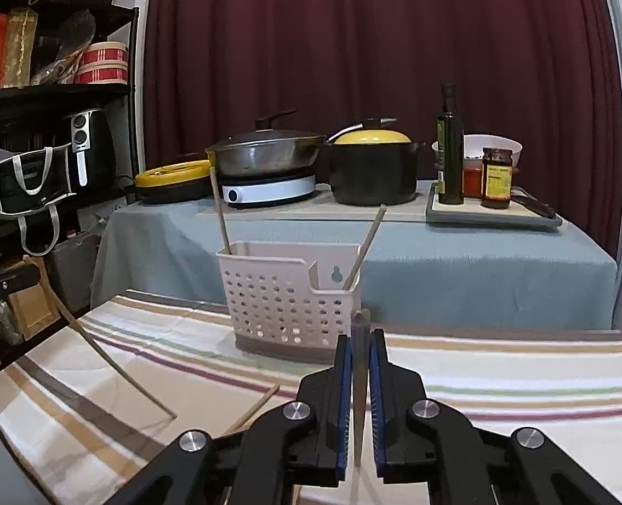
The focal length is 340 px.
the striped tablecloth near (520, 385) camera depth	32.0cm
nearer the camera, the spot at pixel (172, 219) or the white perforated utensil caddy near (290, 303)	the white perforated utensil caddy near (290, 303)
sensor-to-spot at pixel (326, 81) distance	105.6cm
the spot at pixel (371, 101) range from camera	105.0cm
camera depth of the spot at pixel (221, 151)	77.7cm
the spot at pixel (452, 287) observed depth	55.4cm
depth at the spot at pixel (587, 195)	68.9cm
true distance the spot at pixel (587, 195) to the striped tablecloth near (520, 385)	71.3cm
